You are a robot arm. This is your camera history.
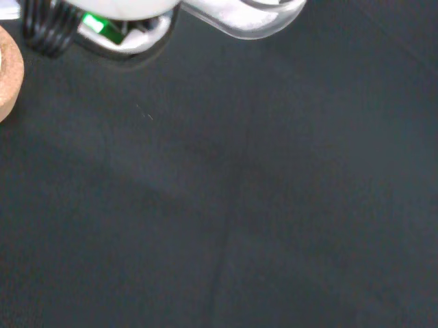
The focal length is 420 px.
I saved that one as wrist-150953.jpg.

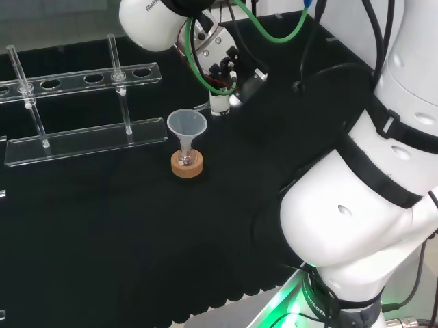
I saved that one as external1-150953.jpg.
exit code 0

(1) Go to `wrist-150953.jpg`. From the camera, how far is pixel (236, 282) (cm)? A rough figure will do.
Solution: Roughly 35 centimeters.
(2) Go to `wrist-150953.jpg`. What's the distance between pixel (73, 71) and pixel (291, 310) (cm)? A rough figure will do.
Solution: Roughly 27 centimeters.
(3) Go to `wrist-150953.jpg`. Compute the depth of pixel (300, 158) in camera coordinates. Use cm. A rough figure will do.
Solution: Roughly 45 centimeters.
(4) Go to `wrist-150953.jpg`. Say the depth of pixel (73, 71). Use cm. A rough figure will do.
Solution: Roughly 33 centimeters.
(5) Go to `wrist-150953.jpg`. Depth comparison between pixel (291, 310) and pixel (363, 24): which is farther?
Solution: Pixel (363, 24).
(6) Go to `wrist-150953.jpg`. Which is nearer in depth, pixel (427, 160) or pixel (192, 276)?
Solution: Pixel (192, 276).
